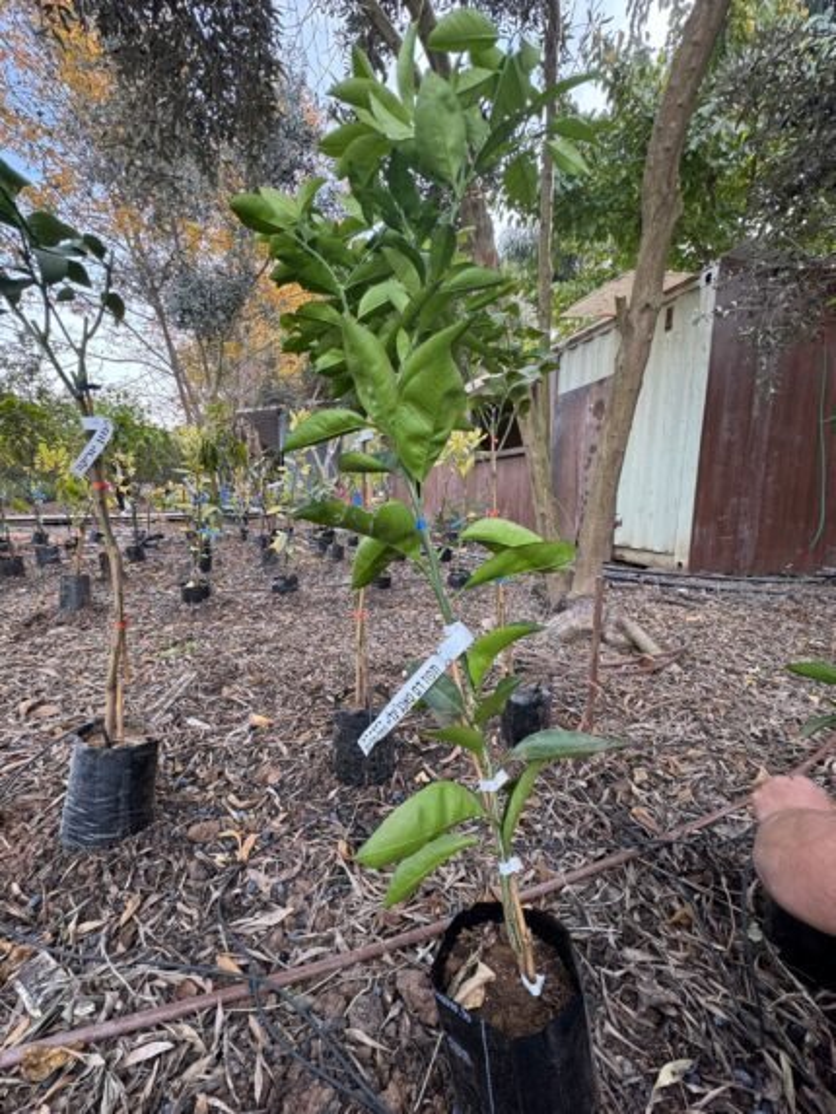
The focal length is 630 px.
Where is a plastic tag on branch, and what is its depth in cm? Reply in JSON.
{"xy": [417, 685], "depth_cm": 63.1}
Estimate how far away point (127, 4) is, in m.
2.01
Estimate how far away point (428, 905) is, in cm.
103.3
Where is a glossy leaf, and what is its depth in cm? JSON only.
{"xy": [428, 401], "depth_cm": 58.4}
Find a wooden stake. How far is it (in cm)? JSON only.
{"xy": [593, 656], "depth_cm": 137.1}
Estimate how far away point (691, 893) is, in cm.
102.7
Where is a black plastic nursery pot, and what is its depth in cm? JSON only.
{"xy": [107, 794], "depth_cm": 113.4}
